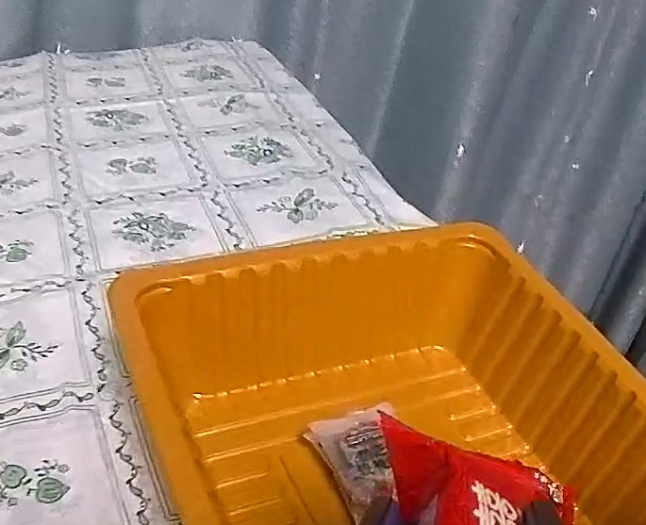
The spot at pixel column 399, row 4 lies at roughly 91 cm from the camera.
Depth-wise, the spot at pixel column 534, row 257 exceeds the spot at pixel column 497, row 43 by 44 cm.
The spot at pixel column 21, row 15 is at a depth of 70 cm.
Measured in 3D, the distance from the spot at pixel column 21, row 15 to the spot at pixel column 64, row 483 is 59 cm.
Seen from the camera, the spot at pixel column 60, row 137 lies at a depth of 54 cm.
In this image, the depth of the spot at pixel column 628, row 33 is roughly 108 cm.
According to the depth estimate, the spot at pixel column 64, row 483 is 29 cm from the camera.
